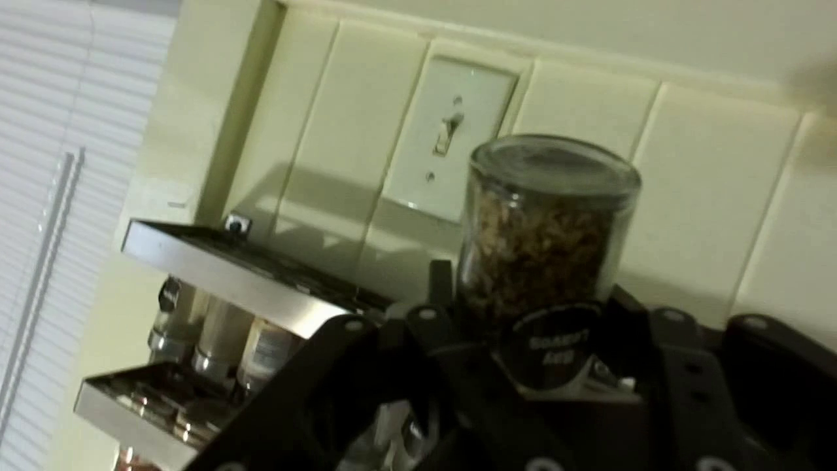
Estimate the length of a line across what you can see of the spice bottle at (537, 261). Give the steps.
Physical span ≈ 4.1 cm
Edges: (463, 241), (613, 282)
Span in the image = √((613 - 463)² + (282 - 241)²) = 156 px
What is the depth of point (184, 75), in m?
0.429
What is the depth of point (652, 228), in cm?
30.5
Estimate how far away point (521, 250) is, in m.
0.118
